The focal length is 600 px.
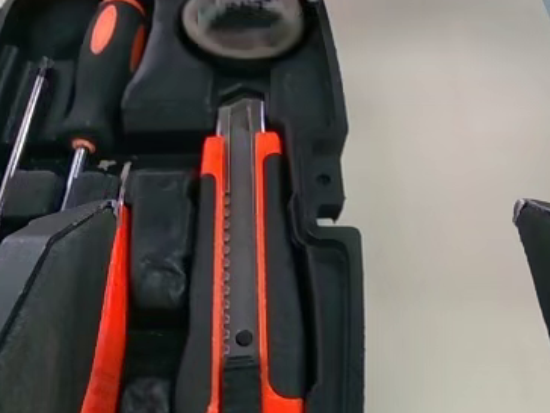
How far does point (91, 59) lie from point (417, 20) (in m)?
0.15

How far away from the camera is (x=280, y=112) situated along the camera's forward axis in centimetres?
22.1

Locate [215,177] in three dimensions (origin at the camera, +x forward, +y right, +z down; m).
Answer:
(0.204, -0.020, -0.010)

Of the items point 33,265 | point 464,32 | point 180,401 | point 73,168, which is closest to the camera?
point 33,265

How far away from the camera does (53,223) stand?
8.6 cm

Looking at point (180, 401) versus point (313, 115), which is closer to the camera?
point (180, 401)

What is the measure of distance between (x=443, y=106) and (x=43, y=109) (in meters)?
0.16

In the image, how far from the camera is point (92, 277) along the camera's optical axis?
9.2 cm

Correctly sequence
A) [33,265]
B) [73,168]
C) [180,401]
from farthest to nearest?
[73,168]
[180,401]
[33,265]

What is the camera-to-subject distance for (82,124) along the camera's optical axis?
217 millimetres

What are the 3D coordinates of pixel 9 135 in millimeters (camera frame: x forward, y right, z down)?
(226, -101, -27)

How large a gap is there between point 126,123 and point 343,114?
0.266 feet

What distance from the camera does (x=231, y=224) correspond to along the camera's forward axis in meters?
0.19

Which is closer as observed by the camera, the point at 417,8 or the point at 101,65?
the point at 101,65

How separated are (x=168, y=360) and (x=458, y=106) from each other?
0.15 metres

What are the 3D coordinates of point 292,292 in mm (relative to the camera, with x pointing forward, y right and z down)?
(179, 5, 26)

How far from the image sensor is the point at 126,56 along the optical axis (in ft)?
0.79

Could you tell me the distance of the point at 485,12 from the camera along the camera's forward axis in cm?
27.9

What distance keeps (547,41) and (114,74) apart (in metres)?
0.19

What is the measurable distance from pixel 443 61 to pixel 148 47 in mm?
128

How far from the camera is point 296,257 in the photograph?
0.614 ft

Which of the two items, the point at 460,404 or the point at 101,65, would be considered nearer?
the point at 460,404

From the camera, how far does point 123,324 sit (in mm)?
178
